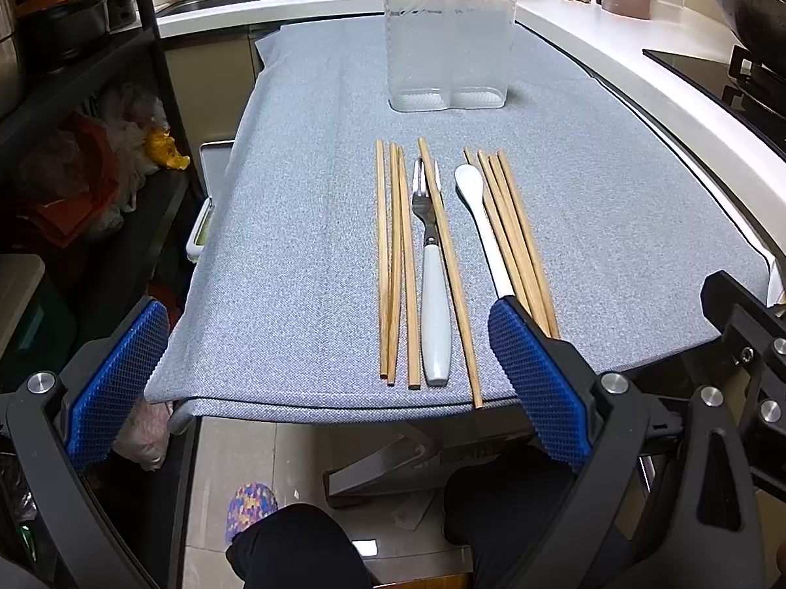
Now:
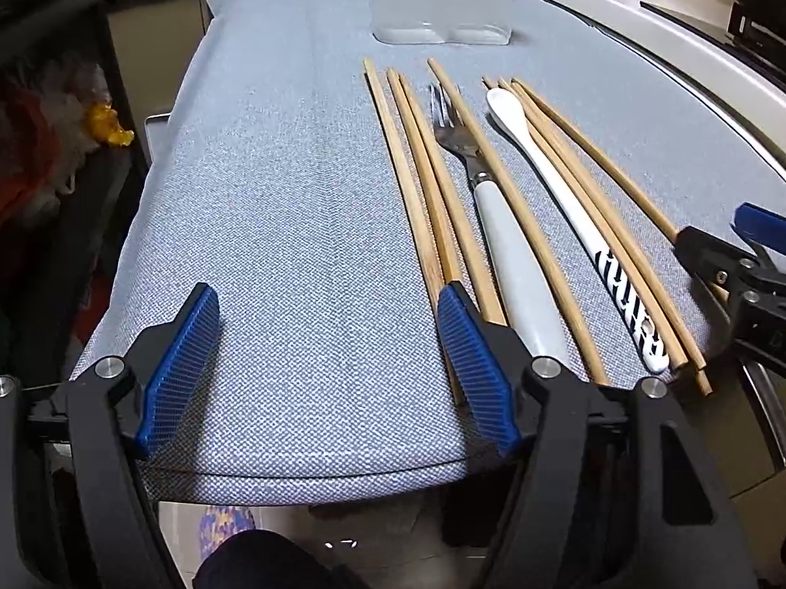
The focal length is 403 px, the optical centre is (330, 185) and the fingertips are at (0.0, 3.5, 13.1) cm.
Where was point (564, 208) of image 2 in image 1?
[490, 263]
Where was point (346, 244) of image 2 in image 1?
[333, 281]
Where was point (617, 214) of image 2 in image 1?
[530, 267]
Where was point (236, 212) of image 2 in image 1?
[270, 258]
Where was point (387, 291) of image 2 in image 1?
[353, 311]
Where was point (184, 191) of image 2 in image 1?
[238, 241]
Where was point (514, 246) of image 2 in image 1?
[437, 294]
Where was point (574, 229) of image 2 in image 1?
[493, 279]
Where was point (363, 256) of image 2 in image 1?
[343, 290]
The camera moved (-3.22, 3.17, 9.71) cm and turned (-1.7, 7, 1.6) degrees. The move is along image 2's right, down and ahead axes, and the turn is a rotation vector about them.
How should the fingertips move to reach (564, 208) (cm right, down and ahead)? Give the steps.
In image 1: (490, 263)
Lens distortion: too large to triangulate
Estimated depth ≈ 16.3 cm
Right of the camera ≈ 10.8 cm
Down from the camera ≈ 1.1 cm
Offset = (right, down, depth) − fingertips = (10.8, 1.1, 16.3) − (0.0, 3.5, 13.1) = (10.8, -2.4, 3.2) cm
Would the fingertips close on that exact spot? no
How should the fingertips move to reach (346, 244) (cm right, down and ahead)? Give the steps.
In image 1: (333, 281)
Lens distortion: small
With the camera's turn undone = (333, 281) rotated by (1.7, -7, -1.6) degrees = (286, 270)
Parallax in x = 286 − 346 = -60 px
Pixels from centre = 286 − 330 = -44 px
Depth = (focal length × move right − pixels from centre × move ahead) ÷ parallax = (403 × (-3.22) − (-44) × 9.71) ÷ (-60) = (-1297.66 − (-427.24)) ÷ (-60) = -870.42 ÷ (-60) = 14.5 cm
Right of the camera = (x − centre x) × depth ÷ focal length = (346 − 330) × 14.5 ÷ 403 = 0.6 cm
Down from the camera = (y − centre y) × depth ÷ focal length = (244 − 185) × 14.5 ÷ 403 = 2.1 cm
Offset = (right, down, depth) − fingertips = (0.6, 2.1, 14.5) − (0.0, 3.5, 13.1) = (0.6, -1.4, 1.4) cm
Would the fingertips close on that exact spot? no
